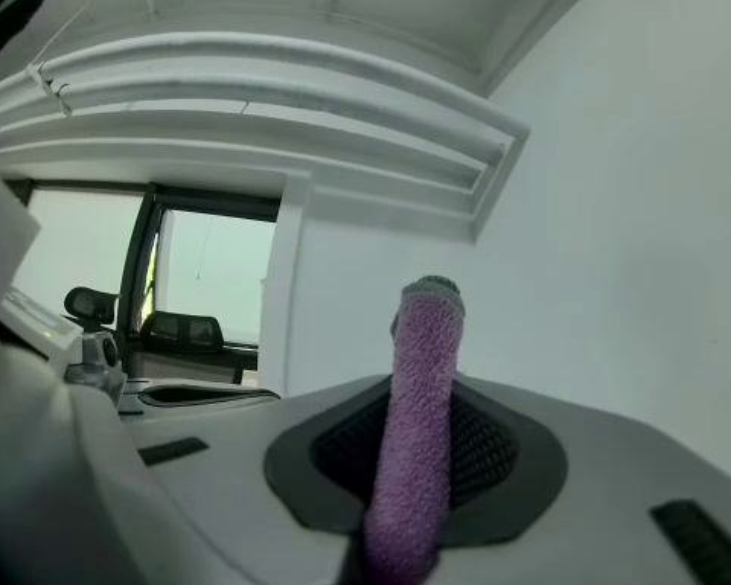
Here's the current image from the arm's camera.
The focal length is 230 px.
Operator: What's the range from the camera to the cloth at column 418, row 462? A rough figure will do.
Robot: roughly 0.06 meters
Operator: Next, the distance between the spot at pixel column 242, row 191 and the cloth at column 418, row 462. A rough figure will do.
Robot: roughly 1.43 meters
Operator: Tell me the distance from the viewpoint to the spot at pixel column 446, row 165. A rough figure will do.
Robot: roughly 1.13 meters
